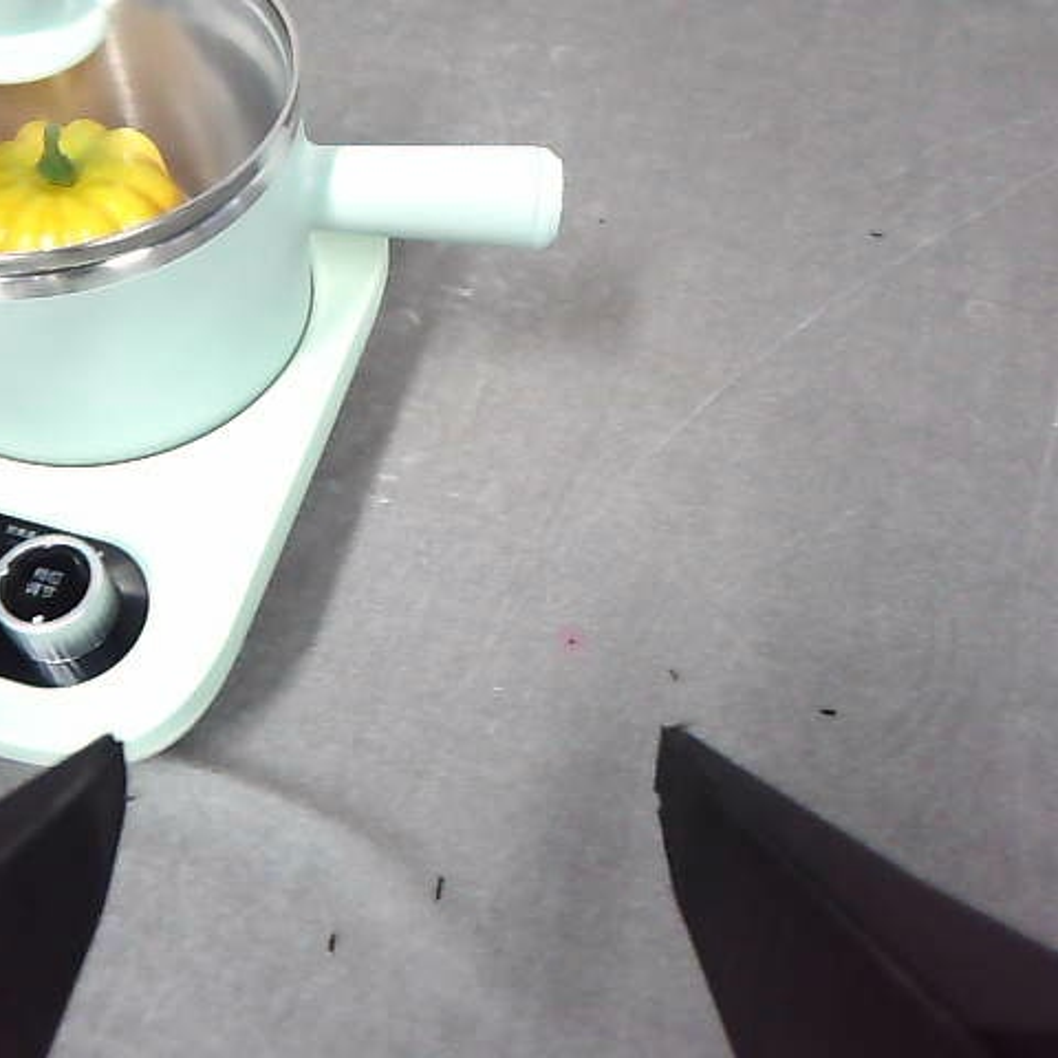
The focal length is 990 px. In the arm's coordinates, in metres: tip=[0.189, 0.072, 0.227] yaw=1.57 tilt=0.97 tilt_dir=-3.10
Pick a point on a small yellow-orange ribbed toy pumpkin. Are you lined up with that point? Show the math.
Small yellow-orange ribbed toy pumpkin: at (58, 188)
Spot straight below the gripper: (428, 1026)
Error right in the picture ≈ -0.114 m
Error up in the picture ≈ 0.229 m
Picture right, in the arm's axes = (cos(yaw), sin(yaw)) = (cos(1.57), sin(1.57)) = (0.001, 1.000)
Picture up, in the arm's axes = (-sin(yaw), cos(yaw)) = (-1.000, 0.001)
Move = error right × picture right + error up × picture up = -0.114 × (0.001, 1.000) + 0.229 × (-1.000, 0.001) = (-0.229, -0.114) m
Goal = tip + move = (0.189, 0.072) + (-0.229, -0.114) = (-0.040, -0.042) m
Length of the move = √((-0.229)² + (-0.114)²) = 0.256 m
Lined up (within 0.02 m)? 0.256 ≥ 0.02, so no
